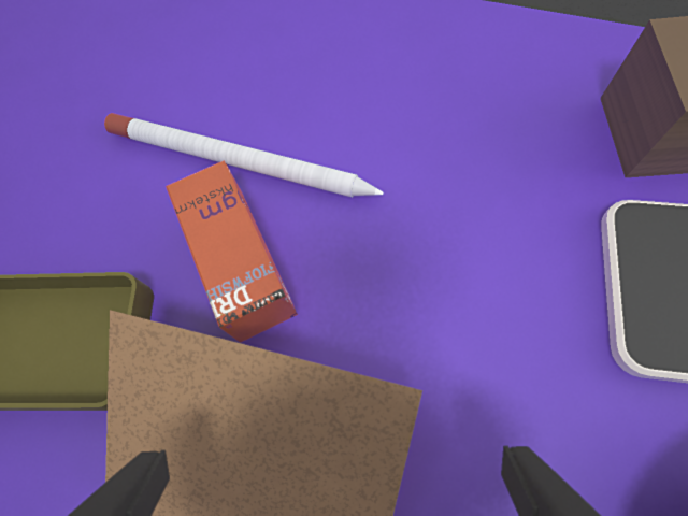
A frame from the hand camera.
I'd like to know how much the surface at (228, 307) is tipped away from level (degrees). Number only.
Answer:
0
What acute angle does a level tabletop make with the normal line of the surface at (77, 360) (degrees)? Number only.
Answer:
90
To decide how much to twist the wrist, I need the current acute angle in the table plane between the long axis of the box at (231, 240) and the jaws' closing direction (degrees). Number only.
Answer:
65
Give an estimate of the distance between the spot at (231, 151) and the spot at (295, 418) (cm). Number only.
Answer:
12.0
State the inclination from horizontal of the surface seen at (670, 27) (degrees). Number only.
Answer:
0
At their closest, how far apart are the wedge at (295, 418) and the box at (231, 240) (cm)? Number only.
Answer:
0.6
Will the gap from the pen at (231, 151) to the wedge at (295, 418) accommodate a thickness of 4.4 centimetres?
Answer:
Yep.
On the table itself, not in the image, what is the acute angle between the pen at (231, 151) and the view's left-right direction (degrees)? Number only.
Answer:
19
